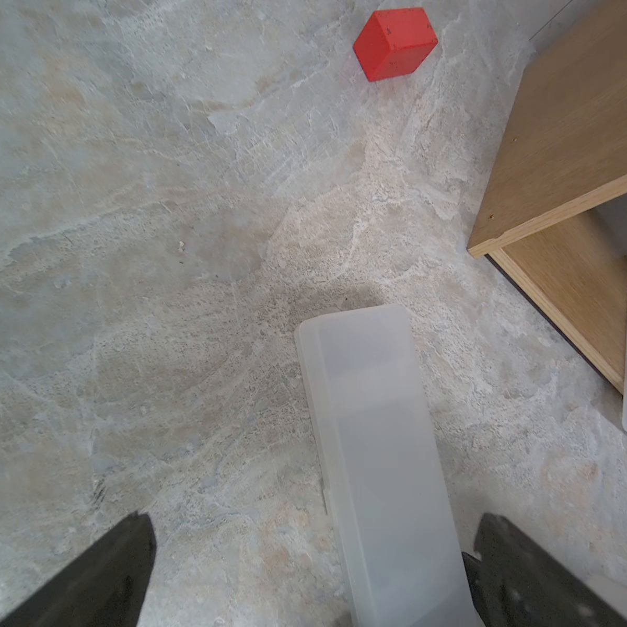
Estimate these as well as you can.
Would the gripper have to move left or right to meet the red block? right
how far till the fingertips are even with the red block 24.2cm
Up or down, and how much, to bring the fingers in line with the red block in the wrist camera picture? 14.4cm up
